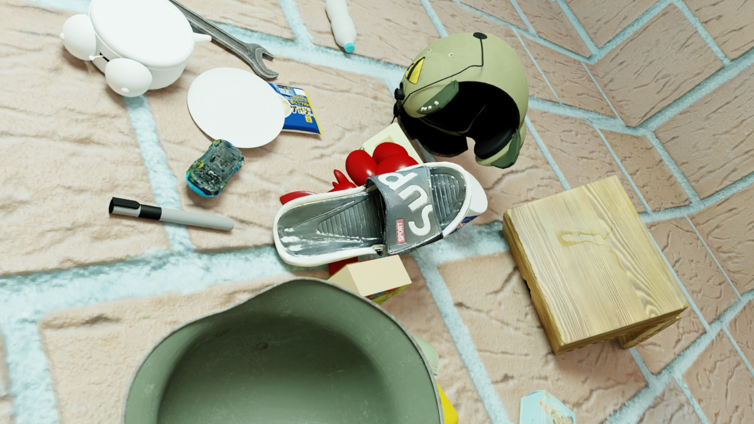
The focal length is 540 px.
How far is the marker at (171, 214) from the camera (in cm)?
61.8
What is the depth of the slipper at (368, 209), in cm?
68.1
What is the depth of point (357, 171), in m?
0.706
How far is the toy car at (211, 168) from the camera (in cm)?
68.1
